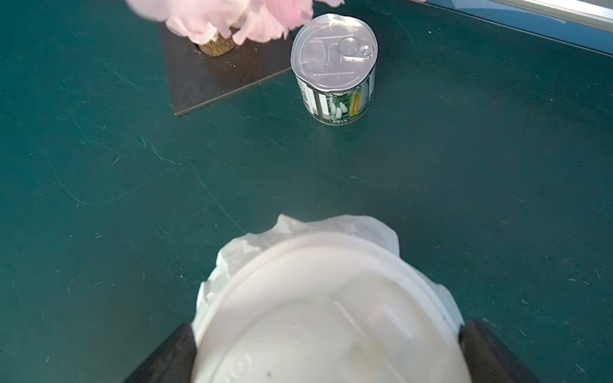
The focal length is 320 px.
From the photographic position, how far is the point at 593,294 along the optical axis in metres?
0.255

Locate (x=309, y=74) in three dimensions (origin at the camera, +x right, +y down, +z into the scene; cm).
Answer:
(0.3, -9.6, 27.8)

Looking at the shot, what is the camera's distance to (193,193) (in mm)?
331

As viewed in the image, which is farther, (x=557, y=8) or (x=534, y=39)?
(x=534, y=39)

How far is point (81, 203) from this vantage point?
34.6 cm

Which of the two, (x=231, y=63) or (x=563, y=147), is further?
(x=231, y=63)

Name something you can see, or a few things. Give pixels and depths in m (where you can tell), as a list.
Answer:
- can (333, 74): 0.276 m
- leak-proof paper (333, 226)

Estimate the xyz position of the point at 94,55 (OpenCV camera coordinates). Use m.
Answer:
(-0.262, -0.158, 0.402)

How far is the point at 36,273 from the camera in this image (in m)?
0.332

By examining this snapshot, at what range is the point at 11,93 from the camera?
40.3cm

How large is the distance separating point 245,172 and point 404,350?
0.870 feet

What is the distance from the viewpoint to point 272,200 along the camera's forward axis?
0.317 metres

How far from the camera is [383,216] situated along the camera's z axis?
11.70 inches

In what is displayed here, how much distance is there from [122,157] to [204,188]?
10.2 cm

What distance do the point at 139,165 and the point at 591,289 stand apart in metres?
0.427

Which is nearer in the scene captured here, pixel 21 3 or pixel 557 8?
pixel 557 8

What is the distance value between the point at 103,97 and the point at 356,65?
29.8 centimetres

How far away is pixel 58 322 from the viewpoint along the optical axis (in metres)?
0.315
